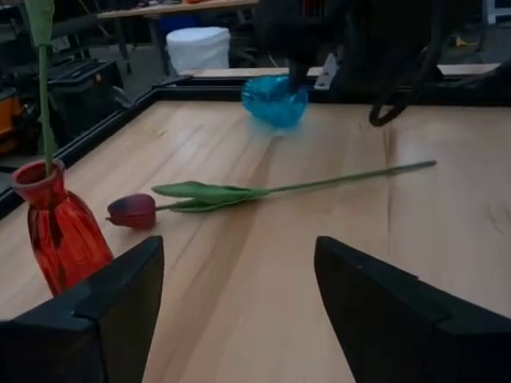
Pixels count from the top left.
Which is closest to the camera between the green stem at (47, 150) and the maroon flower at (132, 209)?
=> the green stem
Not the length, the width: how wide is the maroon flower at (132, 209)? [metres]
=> about 0.042 metres
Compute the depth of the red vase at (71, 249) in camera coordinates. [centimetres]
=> about 24.5 centimetres
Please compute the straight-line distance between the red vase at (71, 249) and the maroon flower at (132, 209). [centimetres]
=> about 8.2 centimetres
